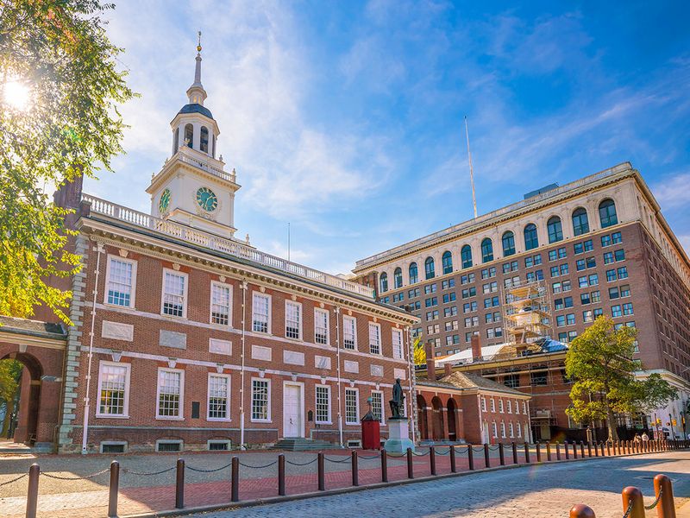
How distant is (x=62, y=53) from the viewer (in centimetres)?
1559

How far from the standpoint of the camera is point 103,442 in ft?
74.0

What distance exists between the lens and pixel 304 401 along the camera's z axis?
1262 inches

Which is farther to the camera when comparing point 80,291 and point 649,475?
point 80,291

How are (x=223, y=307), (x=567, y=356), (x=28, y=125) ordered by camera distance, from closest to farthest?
1. (x=28, y=125)
2. (x=223, y=307)
3. (x=567, y=356)

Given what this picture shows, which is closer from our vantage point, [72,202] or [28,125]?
[28,125]

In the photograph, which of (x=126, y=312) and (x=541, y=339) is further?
(x=541, y=339)

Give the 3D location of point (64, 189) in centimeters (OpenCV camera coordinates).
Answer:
(-1235, -306, 2488)

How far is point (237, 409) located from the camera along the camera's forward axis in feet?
92.3

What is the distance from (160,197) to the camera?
150ft

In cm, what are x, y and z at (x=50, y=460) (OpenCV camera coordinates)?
(-977, 668, 1875)

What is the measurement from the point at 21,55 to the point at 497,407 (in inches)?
1922

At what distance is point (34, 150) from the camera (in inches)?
579

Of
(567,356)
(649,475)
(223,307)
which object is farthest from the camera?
(567,356)

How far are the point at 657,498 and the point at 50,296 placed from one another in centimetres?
1494

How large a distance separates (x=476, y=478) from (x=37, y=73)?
1760 cm

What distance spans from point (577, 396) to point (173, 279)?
129ft

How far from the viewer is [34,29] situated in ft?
48.4

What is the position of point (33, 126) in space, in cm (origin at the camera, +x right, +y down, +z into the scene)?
(-805, -342, 1460)

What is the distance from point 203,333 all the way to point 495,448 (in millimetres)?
23845

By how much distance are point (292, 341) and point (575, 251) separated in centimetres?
5901

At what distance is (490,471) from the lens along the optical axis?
69.8ft

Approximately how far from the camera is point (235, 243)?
105ft
